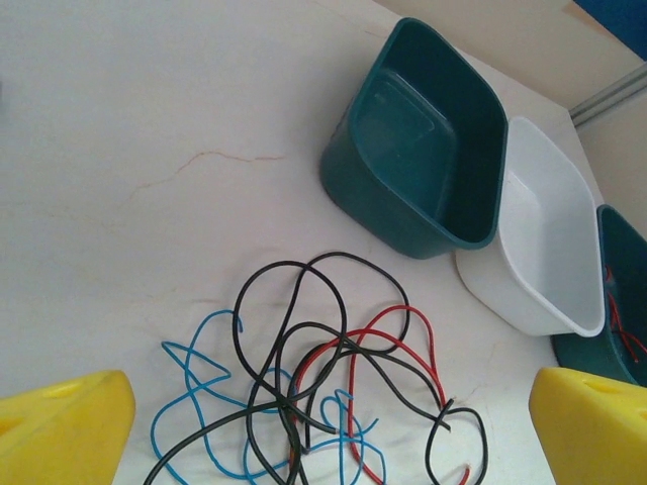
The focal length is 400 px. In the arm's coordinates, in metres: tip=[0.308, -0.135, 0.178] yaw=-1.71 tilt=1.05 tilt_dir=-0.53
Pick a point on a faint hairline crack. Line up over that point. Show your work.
Faint hairline crack: pixel (215, 153)
Where the gripper would land: (166, 423)
Gap right in the picture ~ 0.002 m
Gap up in the picture ~ 0.183 m
Picture right, in the arm's axes = (cos(yaw), sin(yaw)) = (cos(-1.71), sin(-1.71)) = (-0.139, -0.990)
Picture up, in the arm's axes = (-sin(yaw), cos(yaw)) = (0.990, -0.139)
Move = gap right * picture right + gap up * picture up = 0.002 * (-0.139, -0.990) + 0.183 * (0.990, -0.139) = (0.181, -0.027) m
Target = tip + move = (0.308, -0.135) + (0.181, -0.027) = (0.489, -0.162) m
Length of the move = sqrt(0.181**2 + (-0.027)**2) = 0.183 m
Lined up before moving (within 0.02 m)? 0.183 >= 0.02, so no
